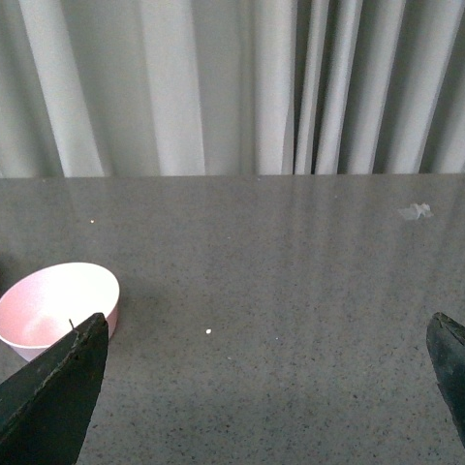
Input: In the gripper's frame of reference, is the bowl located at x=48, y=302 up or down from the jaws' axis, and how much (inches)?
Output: Go 8.2 inches down.
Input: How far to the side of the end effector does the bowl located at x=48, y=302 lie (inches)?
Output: My estimate is 8.6 inches to the left.
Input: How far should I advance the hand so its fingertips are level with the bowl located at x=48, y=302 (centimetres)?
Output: Looks like 25.7 centimetres.
